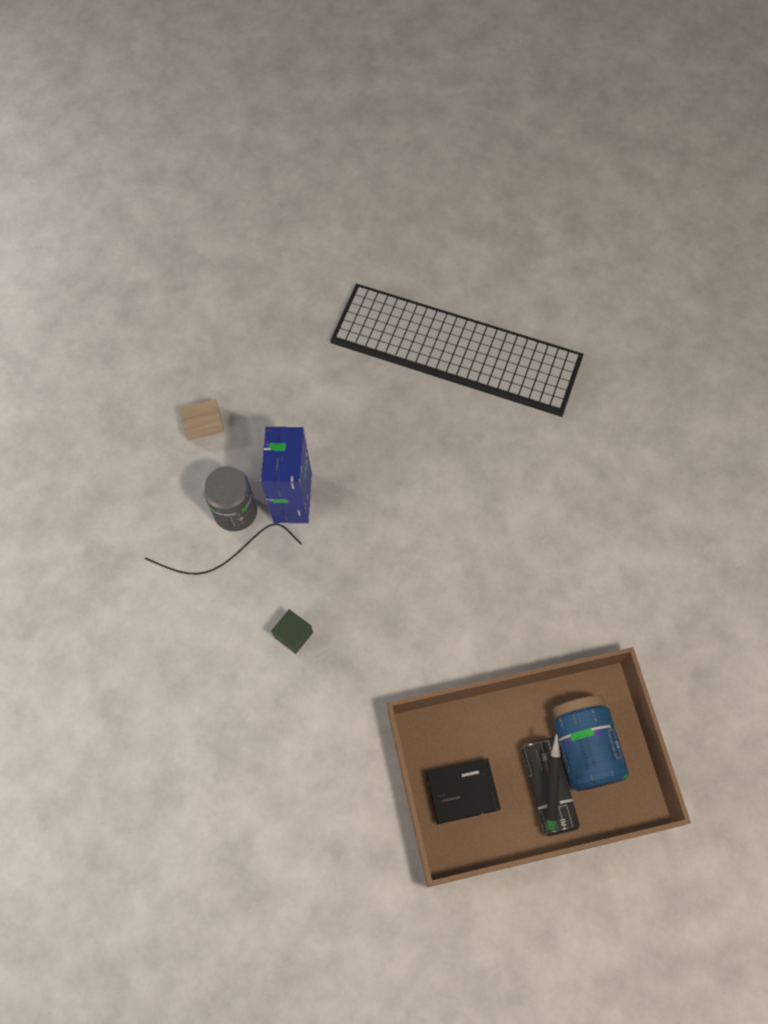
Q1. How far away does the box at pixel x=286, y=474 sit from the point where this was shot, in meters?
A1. around 1.48 meters

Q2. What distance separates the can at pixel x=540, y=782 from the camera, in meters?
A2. around 1.42 meters

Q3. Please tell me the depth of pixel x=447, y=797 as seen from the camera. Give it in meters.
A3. around 1.43 meters

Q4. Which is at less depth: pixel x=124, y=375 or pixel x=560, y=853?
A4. pixel x=560, y=853

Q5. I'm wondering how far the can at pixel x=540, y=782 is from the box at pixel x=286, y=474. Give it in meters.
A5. around 0.59 meters

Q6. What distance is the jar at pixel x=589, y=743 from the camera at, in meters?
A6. around 1.41 meters

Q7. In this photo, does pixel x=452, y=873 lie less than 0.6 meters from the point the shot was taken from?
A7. no

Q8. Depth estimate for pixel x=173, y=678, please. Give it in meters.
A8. around 1.54 meters

